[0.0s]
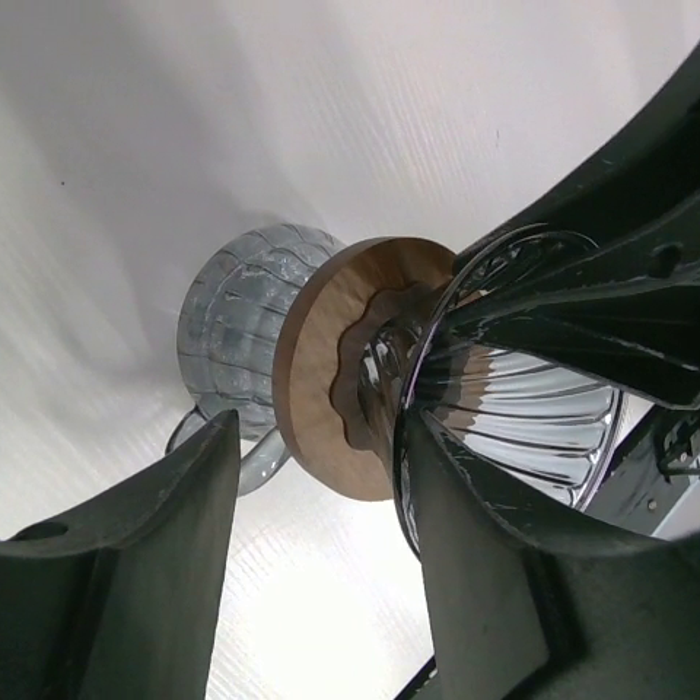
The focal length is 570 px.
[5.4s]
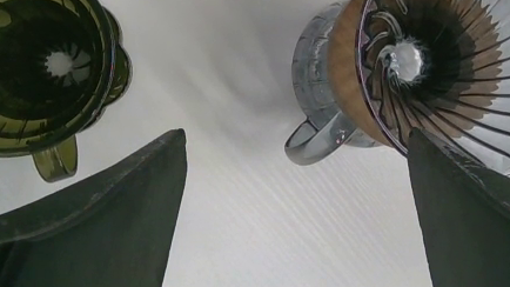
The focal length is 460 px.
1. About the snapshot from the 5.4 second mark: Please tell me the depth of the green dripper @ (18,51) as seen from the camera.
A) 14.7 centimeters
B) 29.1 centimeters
B) 29.1 centimeters
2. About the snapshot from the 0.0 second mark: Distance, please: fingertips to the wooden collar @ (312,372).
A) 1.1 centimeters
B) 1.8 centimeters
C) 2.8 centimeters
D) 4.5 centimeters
D) 4.5 centimeters
